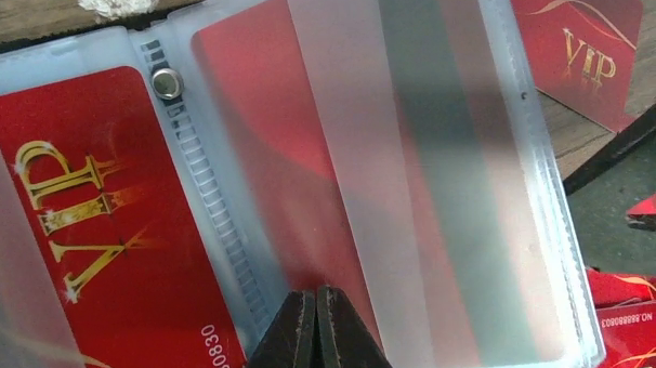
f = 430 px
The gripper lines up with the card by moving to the left.
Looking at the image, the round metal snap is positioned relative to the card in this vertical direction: up.
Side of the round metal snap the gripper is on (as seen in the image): right
